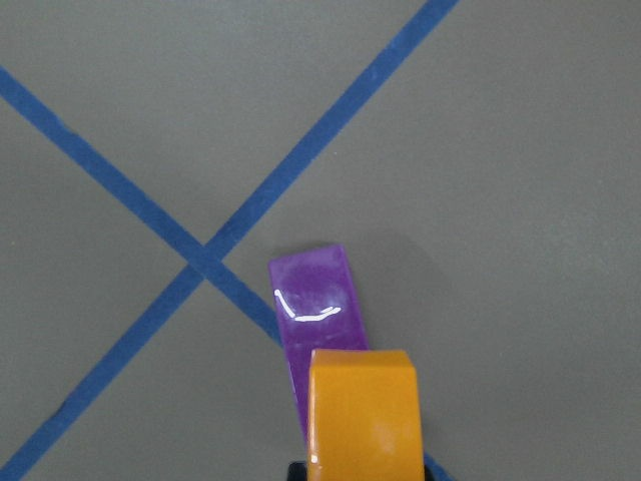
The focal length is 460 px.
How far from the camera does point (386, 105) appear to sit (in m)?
0.20

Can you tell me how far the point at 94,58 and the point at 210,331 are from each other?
128 mm

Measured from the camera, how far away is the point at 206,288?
20.3cm

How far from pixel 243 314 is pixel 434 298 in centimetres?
8.3

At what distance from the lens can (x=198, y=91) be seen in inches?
7.84

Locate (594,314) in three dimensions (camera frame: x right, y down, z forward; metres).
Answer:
(0.118, 0.033, 0.200)

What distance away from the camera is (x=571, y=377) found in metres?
0.20

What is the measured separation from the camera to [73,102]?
0.657 ft

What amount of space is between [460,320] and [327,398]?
0.09 m

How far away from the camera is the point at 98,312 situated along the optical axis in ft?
0.67

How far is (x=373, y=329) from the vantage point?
0.663 ft

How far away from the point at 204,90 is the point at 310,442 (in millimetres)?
147

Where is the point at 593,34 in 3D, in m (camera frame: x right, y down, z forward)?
(0.115, -0.086, 0.195)

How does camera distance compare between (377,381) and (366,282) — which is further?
(366,282)

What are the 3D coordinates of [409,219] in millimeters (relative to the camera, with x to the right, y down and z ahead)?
(38, -8, 200)

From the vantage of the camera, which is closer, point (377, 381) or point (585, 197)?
point (377, 381)

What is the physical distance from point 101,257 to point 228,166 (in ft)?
0.23

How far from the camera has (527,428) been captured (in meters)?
0.20

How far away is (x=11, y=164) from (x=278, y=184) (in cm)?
11.8

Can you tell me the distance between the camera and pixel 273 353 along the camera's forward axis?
20.4 cm

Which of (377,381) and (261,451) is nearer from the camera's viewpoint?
(377,381)
